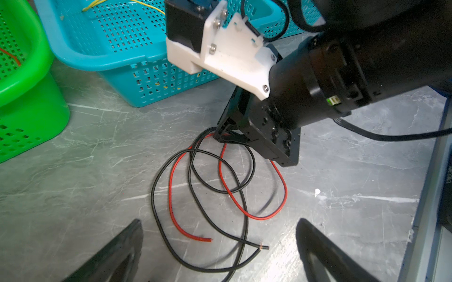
[INFO] gripper move toward the green basket at x=33, y=107: Left by 0.177 m, up by 0.045 m, forward by 0.083 m
[INFO] gripper move toward the teal basket at x=109, y=40: Left by 0.202 m, up by 0.107 m, forward by 0.267 m
